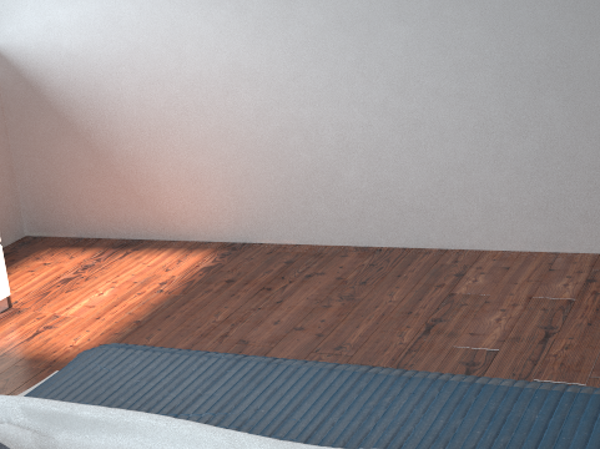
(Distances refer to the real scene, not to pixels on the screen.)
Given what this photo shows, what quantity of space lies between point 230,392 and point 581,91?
1.90 m

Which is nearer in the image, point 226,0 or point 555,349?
point 555,349

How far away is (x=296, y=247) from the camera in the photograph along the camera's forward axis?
173 inches

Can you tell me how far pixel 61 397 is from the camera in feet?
8.37

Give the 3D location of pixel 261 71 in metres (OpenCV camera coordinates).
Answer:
(-0.15, -0.60, 4.25)

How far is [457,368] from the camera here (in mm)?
3195

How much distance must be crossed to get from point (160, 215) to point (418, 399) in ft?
8.18

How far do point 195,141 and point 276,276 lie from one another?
2.42 feet

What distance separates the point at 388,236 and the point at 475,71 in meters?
0.74

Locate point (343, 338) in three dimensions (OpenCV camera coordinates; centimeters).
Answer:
(13, 35, 348)

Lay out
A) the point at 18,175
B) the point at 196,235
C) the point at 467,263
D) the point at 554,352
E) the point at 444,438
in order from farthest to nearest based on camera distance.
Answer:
the point at 18,175 > the point at 196,235 > the point at 467,263 > the point at 554,352 > the point at 444,438

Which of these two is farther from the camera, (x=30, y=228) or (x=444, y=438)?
(x=30, y=228)

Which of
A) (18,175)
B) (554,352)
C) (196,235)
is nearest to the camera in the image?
(554,352)

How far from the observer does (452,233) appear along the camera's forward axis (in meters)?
4.15

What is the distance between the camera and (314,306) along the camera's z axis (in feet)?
12.4

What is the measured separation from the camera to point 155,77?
14.6 ft

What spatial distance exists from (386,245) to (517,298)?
29.4 inches

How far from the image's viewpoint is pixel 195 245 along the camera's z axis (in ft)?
15.0

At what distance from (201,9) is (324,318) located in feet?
4.57

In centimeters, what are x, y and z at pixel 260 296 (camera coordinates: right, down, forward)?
(-14, 25, 392)

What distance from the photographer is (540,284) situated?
3729mm

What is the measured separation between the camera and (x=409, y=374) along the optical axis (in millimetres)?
2480
